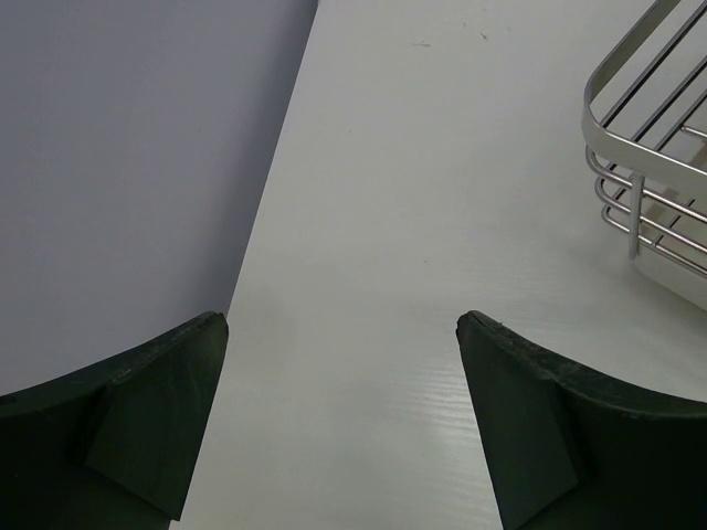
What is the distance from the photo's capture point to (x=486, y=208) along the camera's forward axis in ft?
0.973

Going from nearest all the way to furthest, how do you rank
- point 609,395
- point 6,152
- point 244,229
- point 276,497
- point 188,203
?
point 609,395 → point 6,152 → point 276,497 → point 188,203 → point 244,229

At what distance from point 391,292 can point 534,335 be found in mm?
95

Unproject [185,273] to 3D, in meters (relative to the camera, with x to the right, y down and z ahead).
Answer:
(-0.138, 0.002, 0.348)

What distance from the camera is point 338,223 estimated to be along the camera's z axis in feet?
1.116

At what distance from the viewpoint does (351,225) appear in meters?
0.335

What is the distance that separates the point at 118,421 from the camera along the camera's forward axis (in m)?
0.084

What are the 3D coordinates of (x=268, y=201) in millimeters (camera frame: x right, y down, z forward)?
(-77, -61, 378)

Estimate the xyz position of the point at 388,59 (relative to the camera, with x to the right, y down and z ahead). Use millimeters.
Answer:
(29, -193, 392)

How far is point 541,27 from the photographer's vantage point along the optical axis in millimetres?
339

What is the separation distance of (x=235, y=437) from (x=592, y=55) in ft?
1.231

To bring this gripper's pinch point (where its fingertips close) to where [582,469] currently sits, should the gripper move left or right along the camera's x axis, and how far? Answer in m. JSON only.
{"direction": "right", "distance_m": 0.042}

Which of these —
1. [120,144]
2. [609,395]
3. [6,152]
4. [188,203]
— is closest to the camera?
[609,395]

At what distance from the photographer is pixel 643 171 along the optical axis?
0.140m

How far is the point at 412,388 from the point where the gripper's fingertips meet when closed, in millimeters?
138

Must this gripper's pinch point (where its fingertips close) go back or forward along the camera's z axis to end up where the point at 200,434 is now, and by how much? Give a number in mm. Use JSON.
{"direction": "back", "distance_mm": 25}

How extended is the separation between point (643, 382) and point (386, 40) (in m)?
0.350

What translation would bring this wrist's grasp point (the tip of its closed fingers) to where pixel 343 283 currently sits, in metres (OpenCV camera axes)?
(-0.004, -0.007, 0.168)

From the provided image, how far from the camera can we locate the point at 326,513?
0.259m

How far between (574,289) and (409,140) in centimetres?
17.1

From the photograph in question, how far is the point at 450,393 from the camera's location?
25.9 cm

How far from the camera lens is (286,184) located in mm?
378

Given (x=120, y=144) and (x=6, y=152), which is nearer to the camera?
(x=6, y=152)

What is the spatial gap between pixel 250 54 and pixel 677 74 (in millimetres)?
345

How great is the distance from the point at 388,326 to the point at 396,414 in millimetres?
57

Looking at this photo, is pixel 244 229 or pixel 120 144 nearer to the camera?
pixel 120 144
